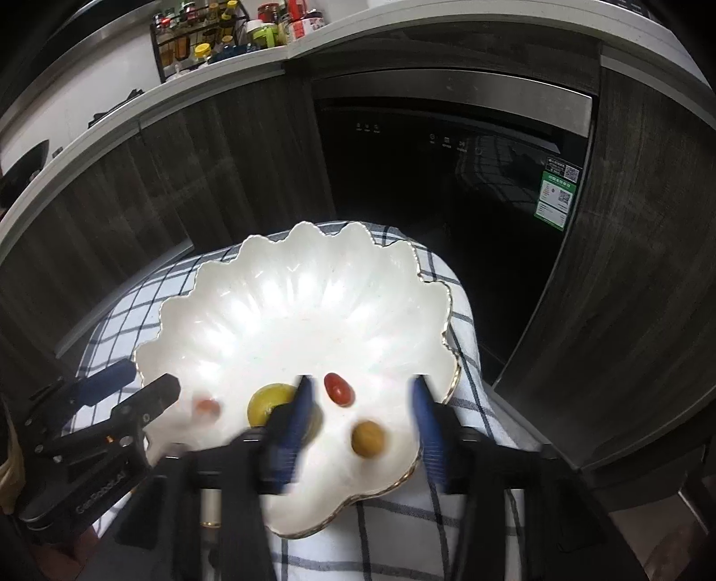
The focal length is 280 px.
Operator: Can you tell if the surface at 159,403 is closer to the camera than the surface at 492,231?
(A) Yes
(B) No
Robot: A
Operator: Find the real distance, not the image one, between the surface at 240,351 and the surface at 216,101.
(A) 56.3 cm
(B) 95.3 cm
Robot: A
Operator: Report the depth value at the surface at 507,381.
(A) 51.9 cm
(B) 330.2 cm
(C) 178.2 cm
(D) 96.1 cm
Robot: A
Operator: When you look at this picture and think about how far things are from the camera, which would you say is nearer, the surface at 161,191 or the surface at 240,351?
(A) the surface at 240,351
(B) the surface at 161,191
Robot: A
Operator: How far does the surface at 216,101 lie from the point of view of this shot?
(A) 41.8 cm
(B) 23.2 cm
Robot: A
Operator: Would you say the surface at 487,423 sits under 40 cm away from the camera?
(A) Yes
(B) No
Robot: A
